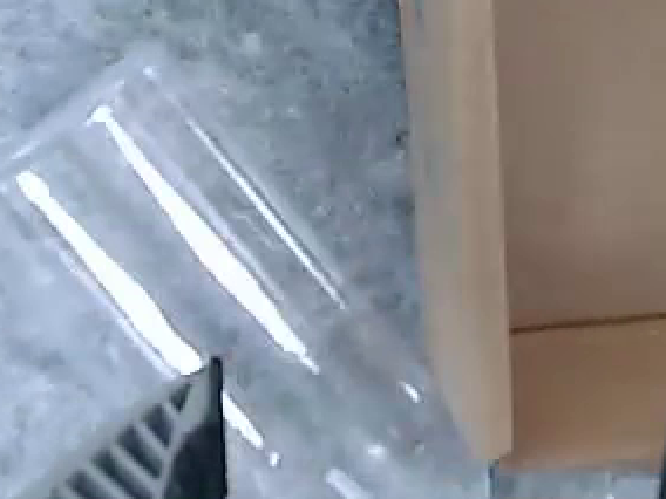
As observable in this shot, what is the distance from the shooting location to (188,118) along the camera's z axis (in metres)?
0.164

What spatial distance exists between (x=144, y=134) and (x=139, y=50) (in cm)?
1.3

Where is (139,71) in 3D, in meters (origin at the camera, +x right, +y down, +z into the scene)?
(-0.029, -0.027, 0.162)

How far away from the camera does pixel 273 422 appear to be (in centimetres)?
18.2

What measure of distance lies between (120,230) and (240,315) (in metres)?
0.024

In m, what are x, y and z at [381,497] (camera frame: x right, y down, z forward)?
(0.008, 0.044, 0.187)

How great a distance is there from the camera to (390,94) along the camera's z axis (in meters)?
0.162

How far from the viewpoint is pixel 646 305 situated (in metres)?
0.177

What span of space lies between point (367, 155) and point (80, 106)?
44mm

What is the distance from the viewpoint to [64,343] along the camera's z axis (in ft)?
0.579

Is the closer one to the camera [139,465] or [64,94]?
[139,465]

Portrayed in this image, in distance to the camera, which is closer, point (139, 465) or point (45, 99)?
point (139, 465)

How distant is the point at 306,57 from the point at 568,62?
0.040m

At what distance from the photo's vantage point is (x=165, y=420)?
0.397 ft

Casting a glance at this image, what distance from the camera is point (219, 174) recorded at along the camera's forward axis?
167 millimetres

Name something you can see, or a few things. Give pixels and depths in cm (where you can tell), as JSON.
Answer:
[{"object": "cardboard box", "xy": [449, 62]}, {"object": "uncapped bottle", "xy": [198, 261], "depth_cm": 17.2}]

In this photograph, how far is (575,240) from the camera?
17.3cm
